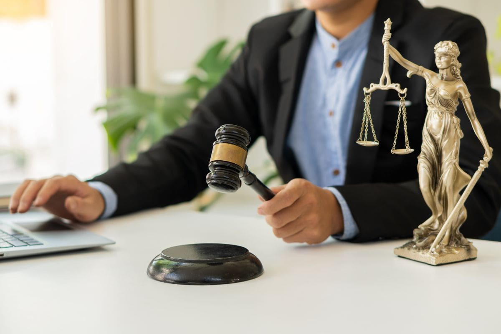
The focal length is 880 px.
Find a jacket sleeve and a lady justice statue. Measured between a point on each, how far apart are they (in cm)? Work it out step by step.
Jacket sleeve: at (185, 148), depth ≈ 135.1 cm
Lady justice statue: at (440, 157), depth ≈ 87.0 cm
Gap in the image plane ≈ 28.9 cm
Depth gap = 135.1 - 87.0 = 48.1 cm
Straight-line distance = √(gap in the image plane² + depth gap²) = √(28.9² + 48.1²) = 56.1 cm
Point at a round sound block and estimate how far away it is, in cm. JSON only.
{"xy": [204, 264], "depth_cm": 82.4}
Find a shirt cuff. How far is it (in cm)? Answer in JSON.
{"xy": [346, 217], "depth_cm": 98.8}
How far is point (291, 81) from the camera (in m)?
1.39
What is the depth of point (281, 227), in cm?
95.5
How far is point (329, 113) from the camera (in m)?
1.39
